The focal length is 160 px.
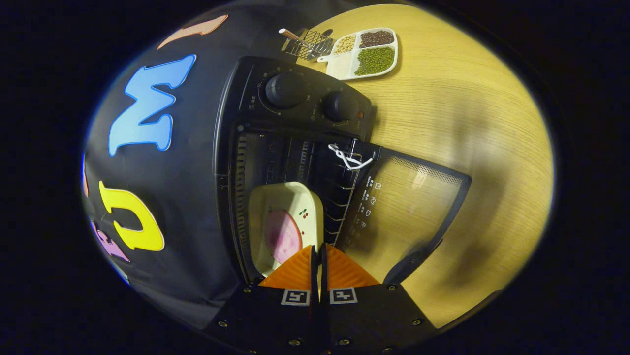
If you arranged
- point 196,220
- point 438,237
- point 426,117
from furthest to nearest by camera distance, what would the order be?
point 196,220, point 426,117, point 438,237

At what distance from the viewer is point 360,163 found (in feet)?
0.524

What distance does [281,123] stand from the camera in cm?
12.9

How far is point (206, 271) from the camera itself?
1.490 feet

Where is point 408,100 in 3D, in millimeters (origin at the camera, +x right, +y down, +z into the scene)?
(117, -116, 151)

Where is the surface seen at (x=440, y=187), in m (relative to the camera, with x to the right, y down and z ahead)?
(0.111, 0.007, 0.109)

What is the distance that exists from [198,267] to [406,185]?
2.571 ft

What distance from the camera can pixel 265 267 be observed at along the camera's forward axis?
18.8 cm

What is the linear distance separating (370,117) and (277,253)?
0.815ft

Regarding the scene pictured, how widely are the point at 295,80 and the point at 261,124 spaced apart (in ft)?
0.171

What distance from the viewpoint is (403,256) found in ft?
0.472

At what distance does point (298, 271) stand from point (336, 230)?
12.0cm

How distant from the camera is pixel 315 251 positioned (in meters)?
0.125

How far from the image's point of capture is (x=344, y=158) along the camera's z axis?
0.170 meters

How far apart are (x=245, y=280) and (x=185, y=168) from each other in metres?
0.370

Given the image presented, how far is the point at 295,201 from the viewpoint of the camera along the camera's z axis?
6.41 inches

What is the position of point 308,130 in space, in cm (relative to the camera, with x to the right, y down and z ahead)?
(-0.8, -5.7, 15.0)

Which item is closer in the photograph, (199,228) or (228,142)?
(228,142)

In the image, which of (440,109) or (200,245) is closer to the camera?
(440,109)

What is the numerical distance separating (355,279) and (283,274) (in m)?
0.047

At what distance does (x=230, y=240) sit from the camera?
138mm

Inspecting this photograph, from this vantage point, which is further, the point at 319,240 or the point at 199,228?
the point at 199,228

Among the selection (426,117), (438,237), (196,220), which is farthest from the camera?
(196,220)
